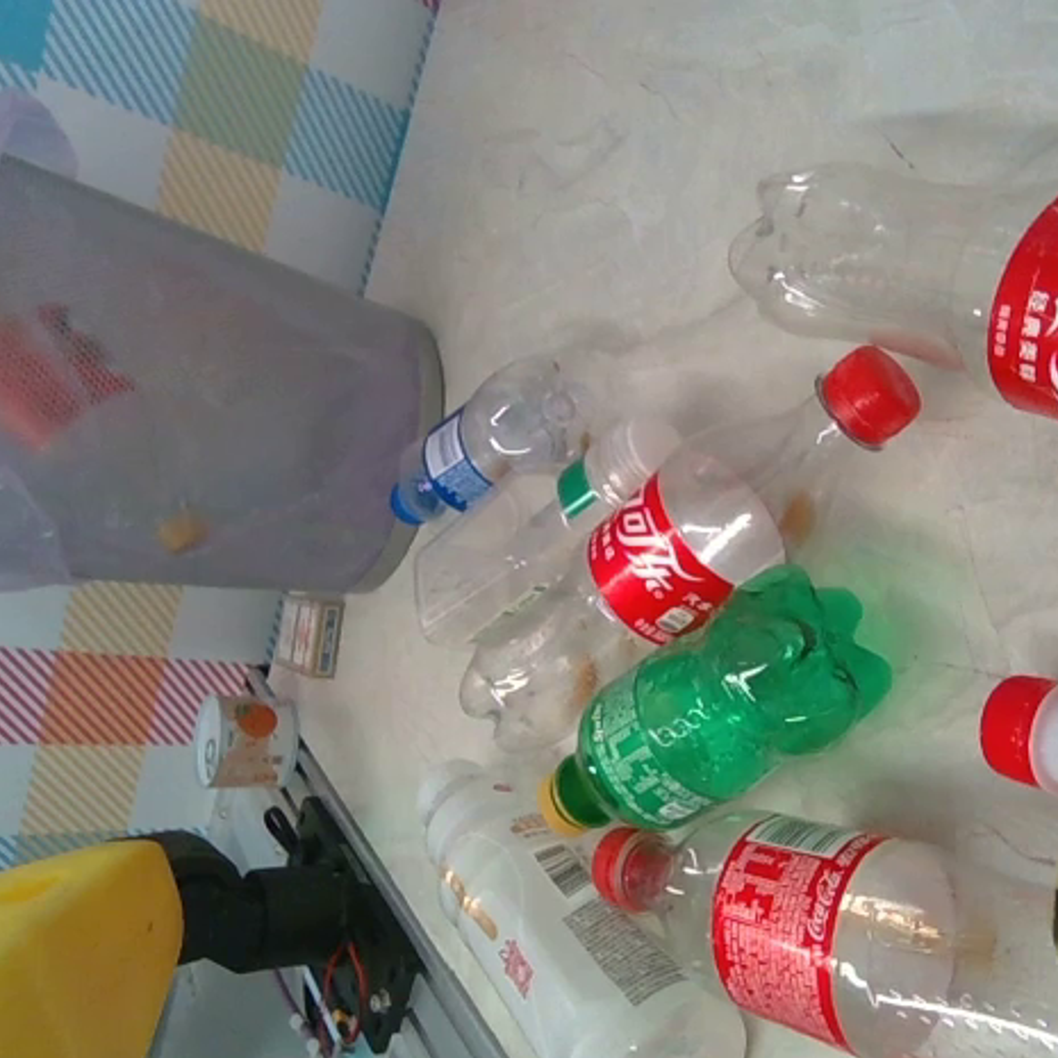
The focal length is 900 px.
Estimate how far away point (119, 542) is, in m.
0.512
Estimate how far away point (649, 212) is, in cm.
45.3
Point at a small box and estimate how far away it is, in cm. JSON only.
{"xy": [308, 638], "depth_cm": 68.6}
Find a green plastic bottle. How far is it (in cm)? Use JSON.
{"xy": [770, 683], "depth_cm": 27.8}
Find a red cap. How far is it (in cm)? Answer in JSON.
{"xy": [870, 397], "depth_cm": 28.0}
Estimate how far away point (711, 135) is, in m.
0.424
